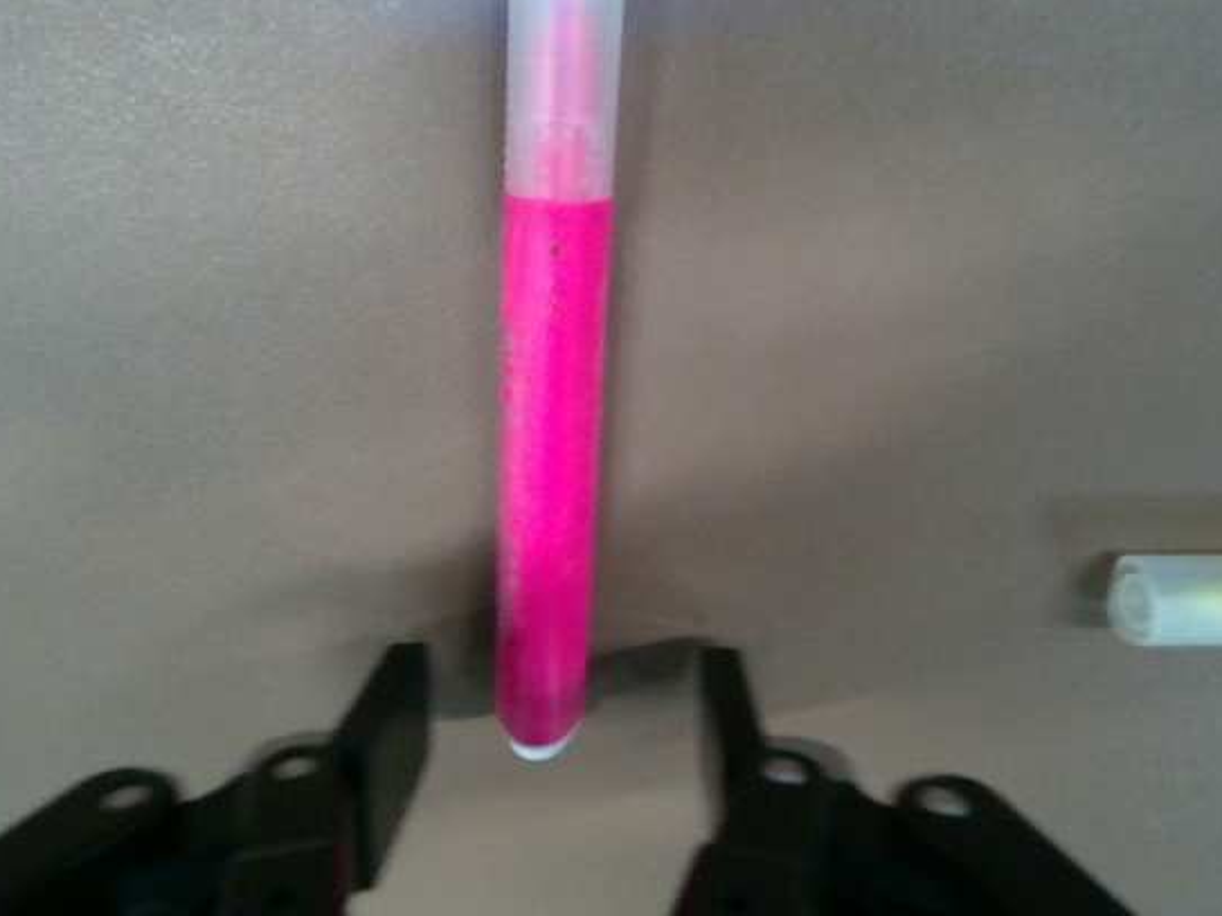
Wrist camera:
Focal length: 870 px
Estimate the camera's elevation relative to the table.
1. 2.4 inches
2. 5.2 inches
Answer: 2
